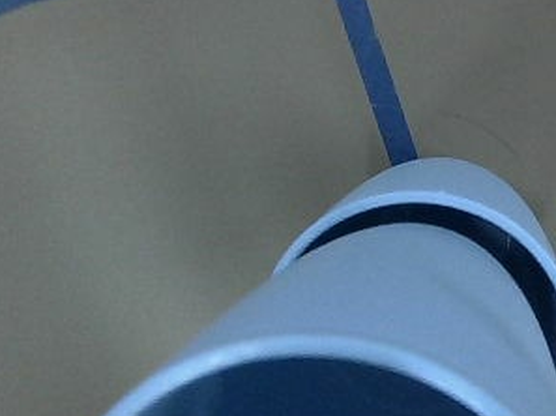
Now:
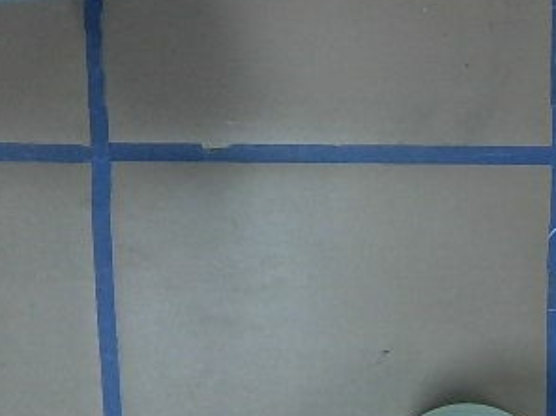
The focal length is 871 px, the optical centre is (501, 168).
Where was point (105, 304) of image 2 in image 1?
out of view
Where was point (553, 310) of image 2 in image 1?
out of view
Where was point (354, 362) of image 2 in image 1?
out of view
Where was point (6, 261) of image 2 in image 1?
out of view
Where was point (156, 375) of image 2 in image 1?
out of view
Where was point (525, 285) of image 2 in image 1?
out of view
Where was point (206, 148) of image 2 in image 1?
out of view
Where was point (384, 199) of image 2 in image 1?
out of view
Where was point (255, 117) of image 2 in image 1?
out of view
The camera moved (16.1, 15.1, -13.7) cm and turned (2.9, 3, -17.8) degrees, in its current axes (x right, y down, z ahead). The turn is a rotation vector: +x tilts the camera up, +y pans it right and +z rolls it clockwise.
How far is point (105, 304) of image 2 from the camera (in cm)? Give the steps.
In image 1: out of view, so can't triangulate
Depth ≈ 47.7 cm
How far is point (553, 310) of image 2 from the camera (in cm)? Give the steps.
In image 1: out of view, so can't triangulate
Depth ≈ 47.4 cm
